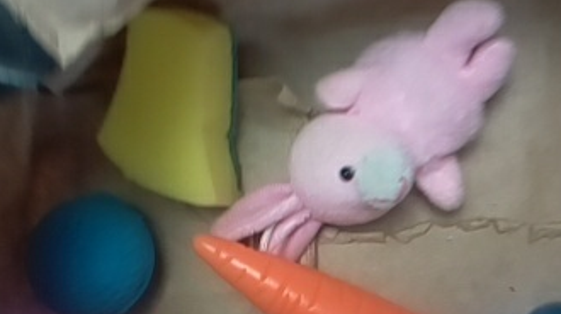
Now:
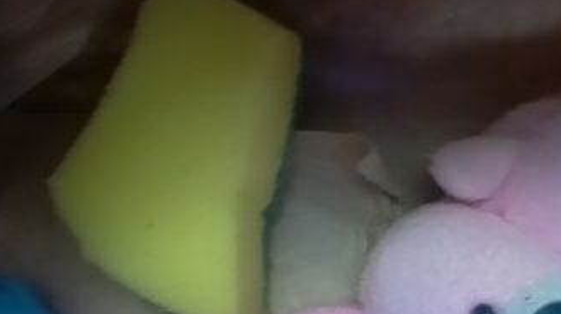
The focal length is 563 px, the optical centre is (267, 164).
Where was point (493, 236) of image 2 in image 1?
[351, 129]
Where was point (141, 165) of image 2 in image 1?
[147, 120]
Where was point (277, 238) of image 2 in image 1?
[242, 149]
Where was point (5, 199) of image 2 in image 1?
[72, 152]
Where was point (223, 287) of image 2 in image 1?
[205, 181]
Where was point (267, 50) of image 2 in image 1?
[205, 43]
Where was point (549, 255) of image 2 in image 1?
[383, 135]
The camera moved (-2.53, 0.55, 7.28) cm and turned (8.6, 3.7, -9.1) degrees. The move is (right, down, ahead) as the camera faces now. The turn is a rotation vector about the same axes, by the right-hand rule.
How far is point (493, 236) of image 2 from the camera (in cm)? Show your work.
Match in image 1: (351, 129)
Lens distortion: small
Without the rotation = (351, 129) rotated by (-8.6, -3.7, 9.1) degrees = (312, 224)
Shift in x = 312 − 493 = -181 px
Pixels from centre = 312 − 267 = 45 px
Depth = (focal length × move right − pixels from centre × move ahead) ÷ shift = (563 × (-2.53) − 45 × 7.28) ÷ (-181) = (-1424.39 − 327.6) ÷ (-181) = -1751.99 ÷ (-181) = 9.7 cm
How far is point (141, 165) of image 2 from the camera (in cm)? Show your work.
Match in image 1: (147, 120)
Lens distortion: small
Without the rotation = (147, 120) rotated by (-8.6, -3.7, 9.1) degrees = (111, 183)
Shift in x = 111 − 141 = -30 px
Pixels from centre = 111 − 267 = -156 px
Depth = (focal length × move right − pixels from centre × move ahead) ÷ shift = (563 × (-2.53) − (-156) × 7.28) ÷ (-30) = (-1424.39 − (-1135.68)) ÷ (-30) = -288.71 ÷ (-30) = 9.6 cm
